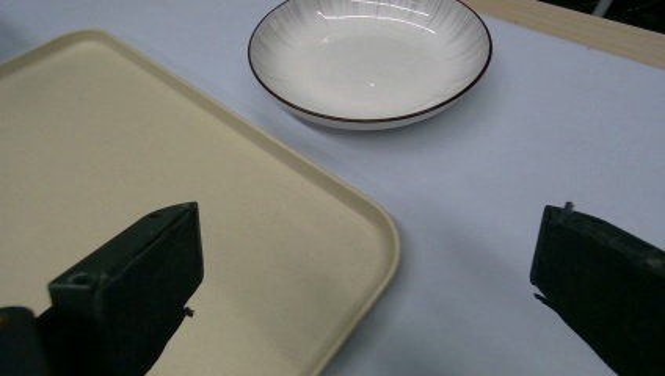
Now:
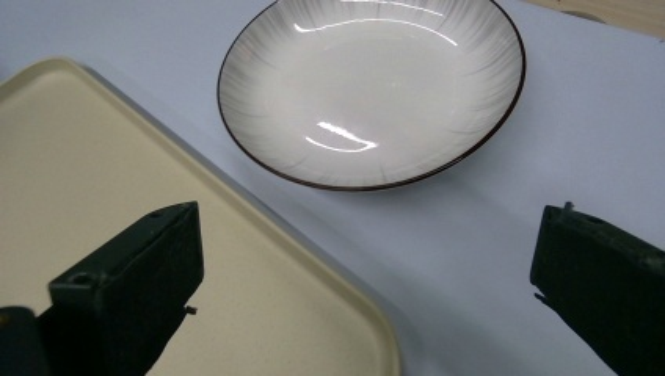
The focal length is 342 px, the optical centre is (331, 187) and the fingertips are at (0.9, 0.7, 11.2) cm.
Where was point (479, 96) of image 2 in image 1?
[456, 74]
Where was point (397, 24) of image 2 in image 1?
[392, 22]
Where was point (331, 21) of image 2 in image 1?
[339, 15]
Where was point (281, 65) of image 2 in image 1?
[295, 45]
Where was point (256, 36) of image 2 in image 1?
[277, 20]
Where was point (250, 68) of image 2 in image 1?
[271, 43]
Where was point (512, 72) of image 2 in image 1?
[481, 55]
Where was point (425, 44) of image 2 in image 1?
[413, 38]
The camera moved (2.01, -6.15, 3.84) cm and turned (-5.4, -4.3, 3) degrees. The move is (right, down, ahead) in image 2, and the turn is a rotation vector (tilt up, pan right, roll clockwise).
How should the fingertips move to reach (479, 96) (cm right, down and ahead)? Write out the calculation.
Match in image 1: (456, 74)
Lens distortion: small
With the camera's turn undone = (456, 74) rotated by (5.4, 4.3, -3) degrees = (484, 25)
Parallax in y = 25 − 96 = -71 px
Pixels from centre = 25 − 187 = -162 px
Depth = (focal length × move down − pixels from centre × move ahead) ÷ parallax = (342 × (-6.15) − (-162) × 3.84) ÷ (-71) = (-2103.3 − (-622.08)) ÷ (-71) = -1481.22 ÷ (-71) = 20.9 cm
Right of the camera = (x − centre x) × depth ÷ focal length = (479 − 331) × 20.9 ÷ 342 = 9.0 cm
Down from the camera = (y − centre y) × depth ÷ focal length = (96 − 187) × 20.9 ÷ 342 = -5.6 cm
Offset = (right, down, depth) − fingertips = (9.0, -5.6, 20.9) − (0.9, 0.7, 11.2) = (8.1, -6.3, 9.7) cm
Between the fingers? no
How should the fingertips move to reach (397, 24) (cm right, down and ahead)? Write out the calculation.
Match in image 1: (392, 22)
Lens distortion: small
With the camera's turn undone = (392, 22) rotated by (5.4, 4.3, -3) degrees = (413, -27)
Parallax in y = -27 − 24 = -51 px
Pixels from centre = -27 − 187 = -214 px
Depth = (focal length × move down − pixels from centre × move ahead) ÷ parallax = (342 × (-6.15) − (-214) × 3.84) ÷ (-51) = (-2103.3 − (-821.76)) ÷ (-51) = -1281.54 ÷ (-51) = 25.1 cm
Right of the camera = (x − centre x) × depth ÷ focal length = (397 − 331) × 25.1 ÷ 342 = 4.8 cm
Down from the camera = (y − centre y) × depth ÷ focal length = (24 − 187) × 25.1 ÷ 342 = -12.0 cm
Offset = (right, down, depth) − fingertips = (4.8, -12.0, 25.1) − (0.9, 0.7, 11.2) = (3.9, -12.7, 13.9) cm
Between the fingers? no
